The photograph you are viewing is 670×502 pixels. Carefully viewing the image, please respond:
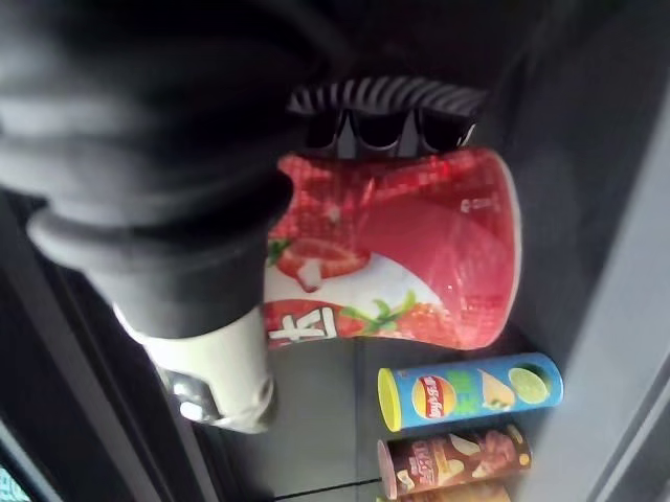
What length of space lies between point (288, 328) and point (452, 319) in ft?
0.151

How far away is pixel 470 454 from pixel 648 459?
0.530ft

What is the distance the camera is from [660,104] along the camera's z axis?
202mm

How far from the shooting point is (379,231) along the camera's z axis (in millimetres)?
84

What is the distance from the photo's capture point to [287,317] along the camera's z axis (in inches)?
3.48

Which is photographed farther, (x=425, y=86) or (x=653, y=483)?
(x=653, y=483)

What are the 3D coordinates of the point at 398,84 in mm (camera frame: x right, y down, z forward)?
(16, -39, 69)

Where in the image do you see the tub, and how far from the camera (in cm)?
(420, 252), 8.5 cm

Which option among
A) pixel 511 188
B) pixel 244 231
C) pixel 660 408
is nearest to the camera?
pixel 244 231

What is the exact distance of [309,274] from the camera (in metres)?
0.085

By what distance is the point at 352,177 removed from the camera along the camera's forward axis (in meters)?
0.085

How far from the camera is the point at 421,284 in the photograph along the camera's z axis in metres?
0.086

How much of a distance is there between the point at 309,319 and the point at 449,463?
365 mm

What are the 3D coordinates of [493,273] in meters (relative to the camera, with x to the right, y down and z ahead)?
(0.044, 0.003, 0.084)

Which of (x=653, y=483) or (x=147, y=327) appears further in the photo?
(x=653, y=483)

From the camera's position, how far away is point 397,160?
0.089 metres

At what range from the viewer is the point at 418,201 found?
84 mm

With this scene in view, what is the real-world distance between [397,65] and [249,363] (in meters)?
0.079
